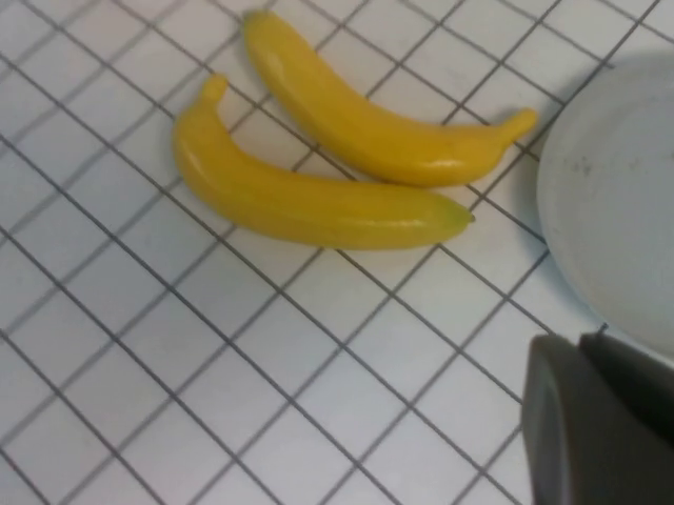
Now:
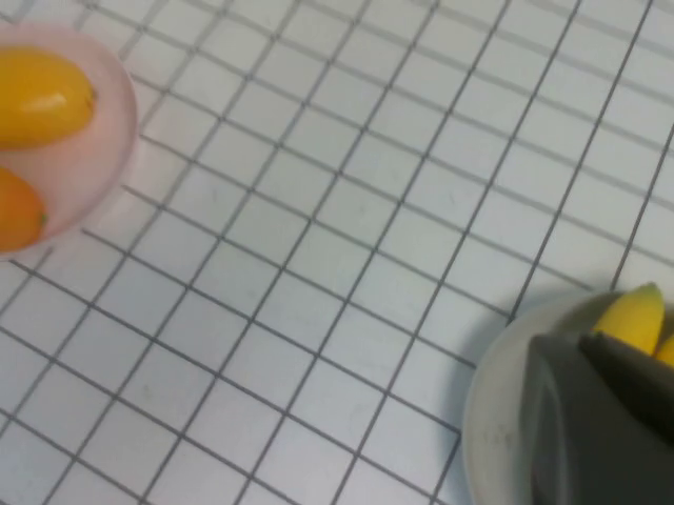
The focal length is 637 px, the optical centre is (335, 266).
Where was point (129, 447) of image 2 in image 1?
[261, 139]
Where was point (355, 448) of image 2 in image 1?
[481, 187]
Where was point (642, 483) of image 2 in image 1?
on the gripper
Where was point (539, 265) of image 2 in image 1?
out of view
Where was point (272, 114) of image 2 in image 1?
out of view
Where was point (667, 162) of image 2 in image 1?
out of view
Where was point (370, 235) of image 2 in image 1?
out of view
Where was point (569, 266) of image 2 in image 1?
out of view
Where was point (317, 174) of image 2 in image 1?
out of view
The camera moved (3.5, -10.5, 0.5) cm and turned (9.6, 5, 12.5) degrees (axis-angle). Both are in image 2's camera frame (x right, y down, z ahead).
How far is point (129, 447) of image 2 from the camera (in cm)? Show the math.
In image 1: (261, 139)
Lens distortion: small
Without the rotation = (261, 139) rotated by (-9.6, -5, -12.5) degrees = (192, 270)
Shift in y = 270 − 447 = -177 px
Pixels from centre = 270 − 266 = 4 px
Depth = (focal length × move down − pixels from centre × move ahead) ÷ shift = (637 × (-10.5) − 4 × 0.5) ÷ (-177) = (-6688.5 − 2) ÷ (-177) = -6690.5 ÷ (-177) = 37.8 cm
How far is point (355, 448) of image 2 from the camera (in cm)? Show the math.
In image 1: (481, 187)
Lens distortion: small
Without the rotation = (481, 187) rotated by (-9.6, -5, -12.5) degrees = (414, 271)
Shift in y = 271 − 448 = -177 px
Pixels from centre = 271 − 266 = 5 px
Depth = (focal length × move down − pixels from centre × move ahead) ÷ shift = (637 × (-10.5) − 5 × 0.5) ÷ (-177) = (-6688.5 − 2.5) ÷ (-177) = -6691 ÷ (-177) = 37.8 cm
